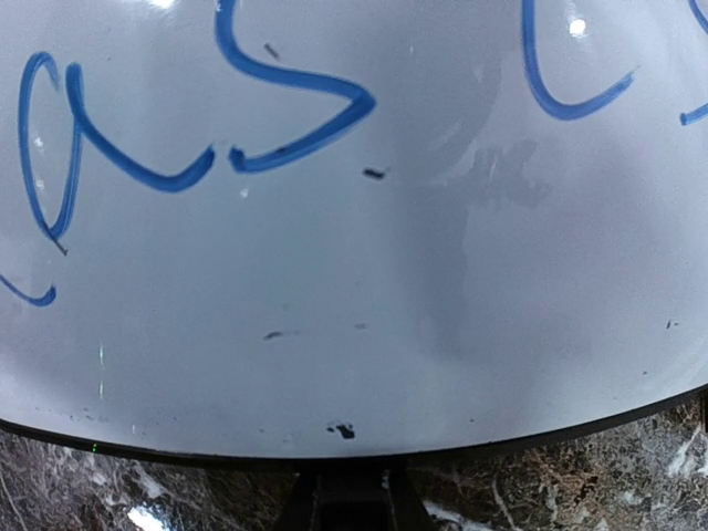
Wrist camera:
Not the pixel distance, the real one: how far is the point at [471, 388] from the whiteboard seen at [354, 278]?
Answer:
That's roughly 3.3 centimetres.
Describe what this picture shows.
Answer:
A glossy whiteboard with blue marker handwriting and a few dark smudges sits above a dark, marble-patterned surface.
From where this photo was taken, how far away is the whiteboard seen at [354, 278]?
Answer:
The depth is 5.7 centimetres.
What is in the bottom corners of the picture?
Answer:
It is a dark, mottled surface with pale veins, like marble.
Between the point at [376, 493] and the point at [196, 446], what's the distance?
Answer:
Approximately 4.1 centimetres.
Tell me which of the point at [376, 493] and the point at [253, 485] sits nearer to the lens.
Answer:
the point at [376, 493]
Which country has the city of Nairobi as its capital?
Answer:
Kenya
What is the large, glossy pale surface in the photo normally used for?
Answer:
Writing with erasable markers
